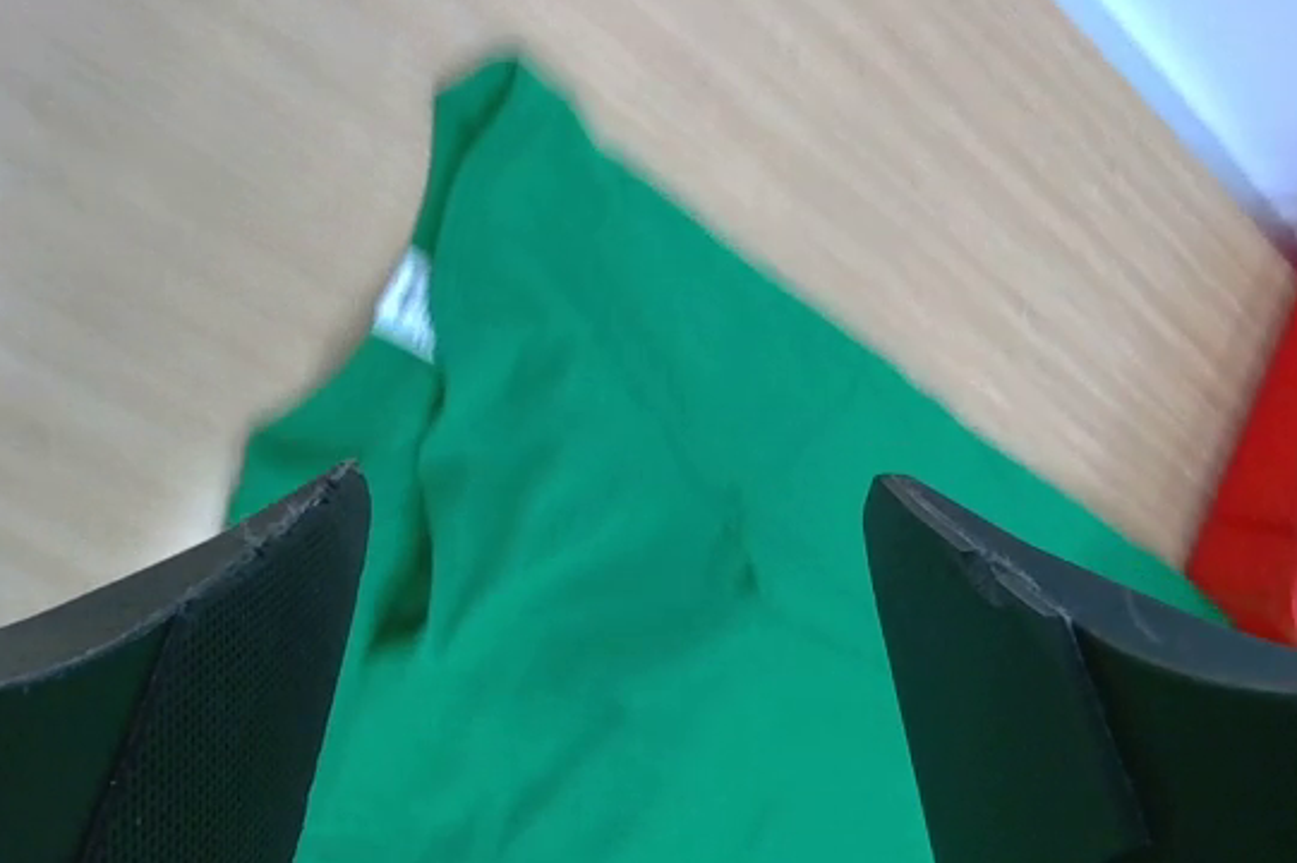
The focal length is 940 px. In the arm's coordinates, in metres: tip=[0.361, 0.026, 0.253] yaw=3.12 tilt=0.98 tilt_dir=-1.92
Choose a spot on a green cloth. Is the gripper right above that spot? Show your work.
Green cloth: at (619, 727)
Going straight down, the gripper lands at: (365, 438)
Offset right in the image ≈ 0.111 m
Offset up in the image ≈ -0.129 m
Image right, in the arm's axes = (cos(yaw), sin(yaw)) = (cos(3.12), sin(3.12)) = (-1.000, 0.022)
Image up, in the arm's axes = (-sin(yaw), cos(yaw)) = (-0.022, -1.000)
Move = offset right * image right + offset up * image up = 0.111 * (-1.000, 0.022) + (-0.129) * (-0.022, -1.000) = (-0.108, 0.131) m
Goal = tip + move = (0.361, 0.026) + (-0.108, 0.131) = (0.253, 0.157) m
Distance to move = sqrt((-0.108)^2 + 0.131^2) = 0.170 m
Lined up (within 0.02 m)? 0.170 >= 0.02, so no
